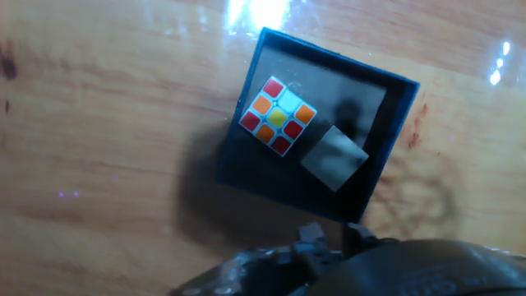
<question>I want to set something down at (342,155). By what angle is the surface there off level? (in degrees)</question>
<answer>around 2°</answer>
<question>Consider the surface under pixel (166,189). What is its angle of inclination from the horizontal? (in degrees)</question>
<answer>around 0°</answer>
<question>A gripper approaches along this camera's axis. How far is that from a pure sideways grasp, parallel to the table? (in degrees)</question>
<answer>around 77°</answer>
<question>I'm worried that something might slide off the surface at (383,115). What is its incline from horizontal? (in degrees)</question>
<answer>around 87°</answer>
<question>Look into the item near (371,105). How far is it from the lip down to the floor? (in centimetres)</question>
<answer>around 7.0 cm</answer>
